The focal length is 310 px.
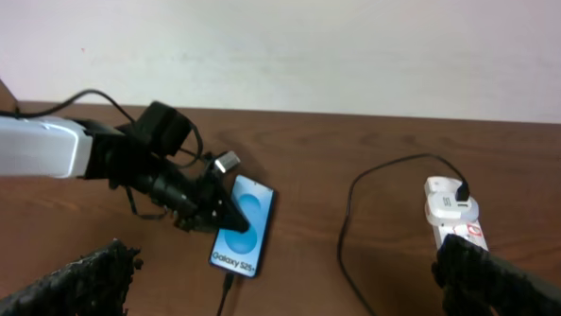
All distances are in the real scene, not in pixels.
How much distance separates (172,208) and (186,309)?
15.0 cm

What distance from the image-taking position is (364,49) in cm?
62.0

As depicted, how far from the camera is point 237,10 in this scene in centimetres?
61.1

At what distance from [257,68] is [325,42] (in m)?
0.16

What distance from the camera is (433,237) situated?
0.49 m

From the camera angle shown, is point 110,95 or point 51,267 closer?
point 51,267

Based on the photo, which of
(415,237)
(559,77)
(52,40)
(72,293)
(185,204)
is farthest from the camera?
(52,40)

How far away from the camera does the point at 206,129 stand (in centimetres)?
74.3

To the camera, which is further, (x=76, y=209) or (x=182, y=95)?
(x=182, y=95)

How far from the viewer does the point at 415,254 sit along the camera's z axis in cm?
47.1

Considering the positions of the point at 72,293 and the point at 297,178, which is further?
the point at 297,178

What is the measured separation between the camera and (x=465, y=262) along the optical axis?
0.08 meters

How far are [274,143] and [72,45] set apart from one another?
1.855ft

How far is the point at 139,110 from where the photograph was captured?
833 millimetres

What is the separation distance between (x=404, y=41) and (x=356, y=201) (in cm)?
32.4

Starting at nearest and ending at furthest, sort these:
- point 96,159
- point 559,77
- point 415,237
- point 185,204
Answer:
1. point 96,159
2. point 185,204
3. point 415,237
4. point 559,77

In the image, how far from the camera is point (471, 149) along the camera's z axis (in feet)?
2.02

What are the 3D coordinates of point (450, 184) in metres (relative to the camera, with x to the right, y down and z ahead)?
(0.286, 0.045, 0.519)

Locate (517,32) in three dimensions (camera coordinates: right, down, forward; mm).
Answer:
(427, -226, 552)

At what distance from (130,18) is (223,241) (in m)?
0.54

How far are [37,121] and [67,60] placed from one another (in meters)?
0.62

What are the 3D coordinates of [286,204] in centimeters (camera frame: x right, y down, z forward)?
(1.1, 8.5, 56.0)

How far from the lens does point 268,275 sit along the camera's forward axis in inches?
18.44
